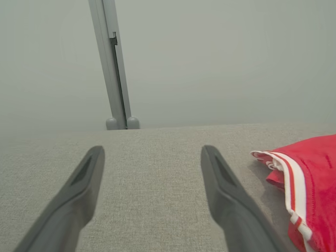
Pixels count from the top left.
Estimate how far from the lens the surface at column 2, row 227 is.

It's 0.249 m away.

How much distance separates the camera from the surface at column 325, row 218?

0.206 m from the camera.

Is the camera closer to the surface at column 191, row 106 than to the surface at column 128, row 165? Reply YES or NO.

NO

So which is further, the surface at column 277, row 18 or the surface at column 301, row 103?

The more distant is the surface at column 301, row 103.

